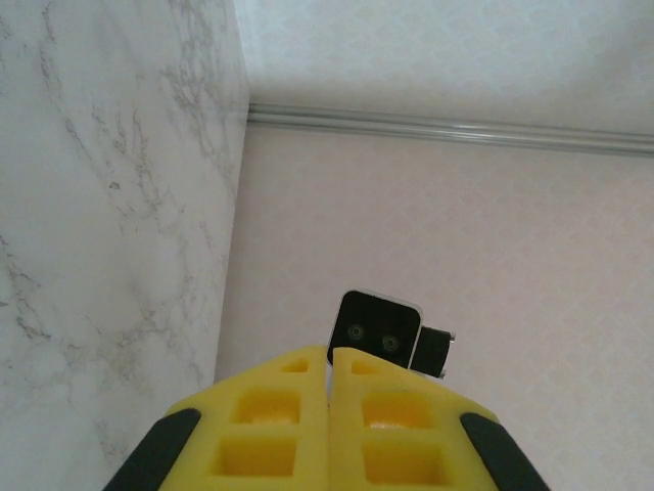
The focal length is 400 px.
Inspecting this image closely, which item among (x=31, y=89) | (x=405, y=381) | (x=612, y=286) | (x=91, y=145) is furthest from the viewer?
(x=612, y=286)

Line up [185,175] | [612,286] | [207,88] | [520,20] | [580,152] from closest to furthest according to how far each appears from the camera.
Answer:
[185,175]
[207,88]
[520,20]
[612,286]
[580,152]

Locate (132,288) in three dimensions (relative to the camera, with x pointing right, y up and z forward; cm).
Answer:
(-14.9, -3.5, 30.7)

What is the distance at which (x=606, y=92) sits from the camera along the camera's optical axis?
71.8 centimetres

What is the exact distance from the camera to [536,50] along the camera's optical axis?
2.075ft

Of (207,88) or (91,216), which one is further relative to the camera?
(207,88)

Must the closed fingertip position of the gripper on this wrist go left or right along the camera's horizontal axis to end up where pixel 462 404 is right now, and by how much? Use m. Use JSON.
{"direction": "right", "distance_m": 0.022}

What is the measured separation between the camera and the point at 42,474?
0.21 metres

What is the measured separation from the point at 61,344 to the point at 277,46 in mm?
588

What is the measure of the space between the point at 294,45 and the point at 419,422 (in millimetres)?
692

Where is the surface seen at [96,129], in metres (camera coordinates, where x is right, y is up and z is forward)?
(-0.139, 0.070, 0.241)

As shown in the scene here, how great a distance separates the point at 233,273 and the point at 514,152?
0.63m

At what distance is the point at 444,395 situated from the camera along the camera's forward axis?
0.229 ft

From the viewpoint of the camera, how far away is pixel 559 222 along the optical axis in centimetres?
80.7

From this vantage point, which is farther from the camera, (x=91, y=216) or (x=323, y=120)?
(x=323, y=120)

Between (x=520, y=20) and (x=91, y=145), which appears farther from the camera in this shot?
(x=520, y=20)

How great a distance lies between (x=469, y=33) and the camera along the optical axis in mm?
607

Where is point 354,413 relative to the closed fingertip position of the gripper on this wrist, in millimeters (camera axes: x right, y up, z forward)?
(4, 2, -30)

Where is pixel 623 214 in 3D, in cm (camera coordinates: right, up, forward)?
(61.9, 6.1, 82.1)

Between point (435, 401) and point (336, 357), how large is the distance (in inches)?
0.93

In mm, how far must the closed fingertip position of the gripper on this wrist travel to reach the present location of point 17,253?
170

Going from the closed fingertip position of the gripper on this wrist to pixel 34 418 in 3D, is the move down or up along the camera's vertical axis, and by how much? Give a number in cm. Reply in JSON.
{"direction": "down", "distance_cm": 6.0}

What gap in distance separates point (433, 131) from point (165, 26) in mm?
605

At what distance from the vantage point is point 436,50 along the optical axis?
646 millimetres

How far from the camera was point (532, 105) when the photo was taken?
0.77 metres

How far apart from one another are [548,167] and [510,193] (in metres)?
0.11

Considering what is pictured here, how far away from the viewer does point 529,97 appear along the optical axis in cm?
74.3
